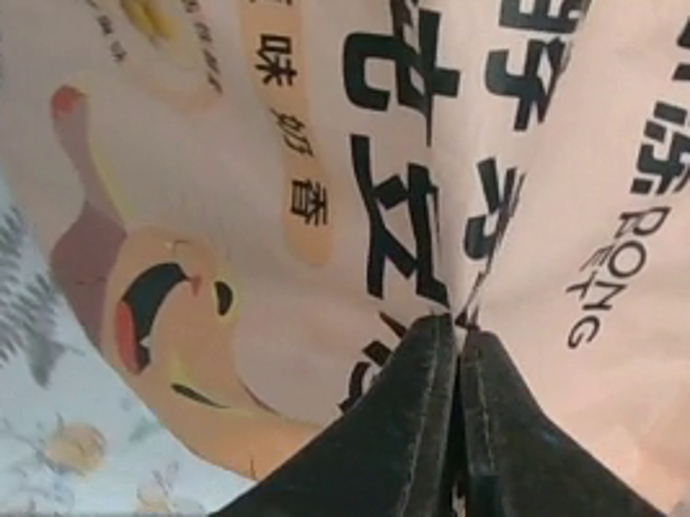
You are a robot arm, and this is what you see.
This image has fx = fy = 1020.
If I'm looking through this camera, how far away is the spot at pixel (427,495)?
8.7 cm.
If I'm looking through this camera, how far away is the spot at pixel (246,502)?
8.6 cm.
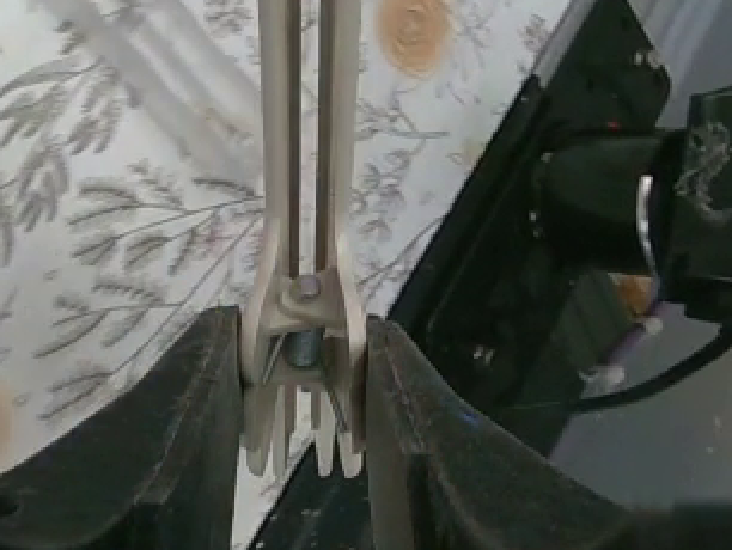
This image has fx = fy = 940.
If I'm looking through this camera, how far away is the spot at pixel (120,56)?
28.1 cm.
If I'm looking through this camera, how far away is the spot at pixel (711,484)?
56.5 cm.
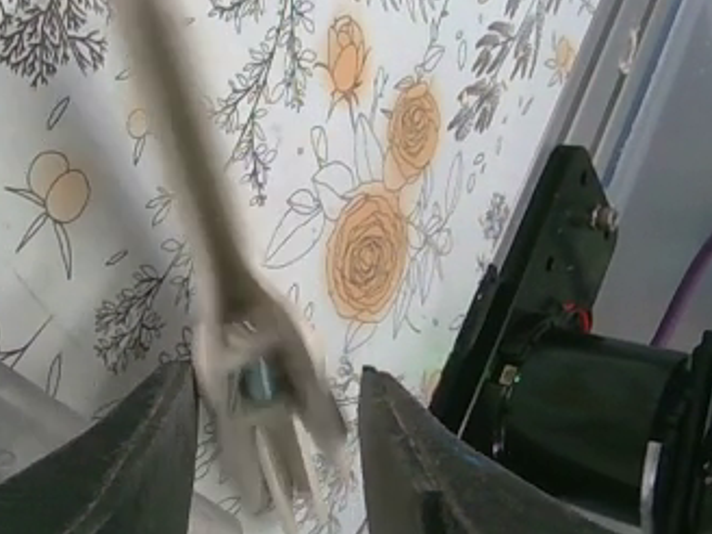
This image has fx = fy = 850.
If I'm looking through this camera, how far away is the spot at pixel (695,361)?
27.6 cm.
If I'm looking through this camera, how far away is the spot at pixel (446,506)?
8.5 cm.
